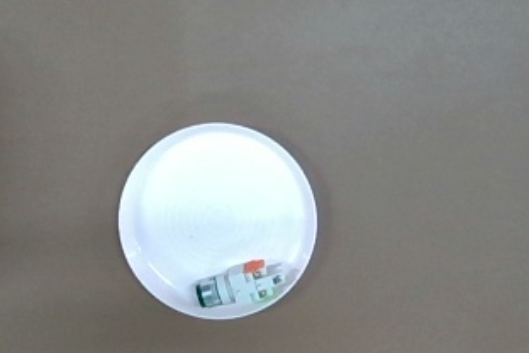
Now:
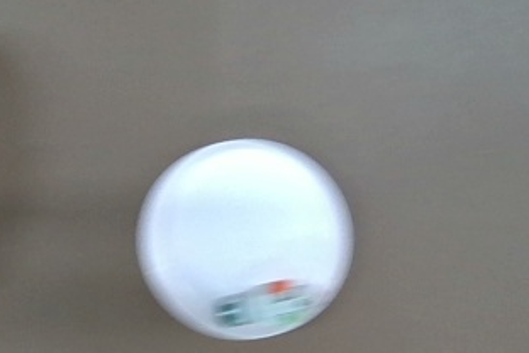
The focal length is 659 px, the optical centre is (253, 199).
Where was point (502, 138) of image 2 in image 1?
[462, 111]
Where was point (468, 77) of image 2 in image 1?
[427, 54]
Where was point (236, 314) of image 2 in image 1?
[213, 295]
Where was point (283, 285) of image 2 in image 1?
[258, 265]
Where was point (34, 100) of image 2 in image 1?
[1, 93]
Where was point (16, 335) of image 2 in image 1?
out of view
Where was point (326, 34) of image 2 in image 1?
[288, 17]
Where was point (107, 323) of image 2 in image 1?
[84, 313]
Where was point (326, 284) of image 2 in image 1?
[299, 262]
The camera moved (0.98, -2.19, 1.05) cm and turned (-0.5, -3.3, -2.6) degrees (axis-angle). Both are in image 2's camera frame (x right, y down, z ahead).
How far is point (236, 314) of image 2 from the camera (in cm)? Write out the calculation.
Match in image 1: (213, 295)
Lens distortion: small
With the camera's turn undone = (213, 295) rotated by (0.5, 3.3, 2.6) degrees = (247, 288)
Parallax in y = 288 - 314 = -26 px
Pixels from centre = 288 - 199 = 89 px
Depth = (focal length * move down - pixels from centre * move ahead) / parallax = (659 * (-2.19) - 89 * 1.05) / (-26) = (-1443.21 - 93.45) / (-26) = -1536.66 / (-26) = 59.1 cm
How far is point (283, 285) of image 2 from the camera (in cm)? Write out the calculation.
Match in image 1: (258, 265)
Lens distortion: small
With the camera's turn undone = (258, 265) rotated by (0.5, 3.3, 2.6) degrees = (293, 260)
Parallax in y = 260 - 285 = -25 px
Pixels from centre = 260 - 199 = 61 px
Depth = (focal length * move down - pixels from centre * move ahead) / parallax = (659 * (-2.19) - 61 * 1.05) / (-25) = (-1443.21 - 64.05) / (-25) = -1507.26 / (-25) = 60.3 cm
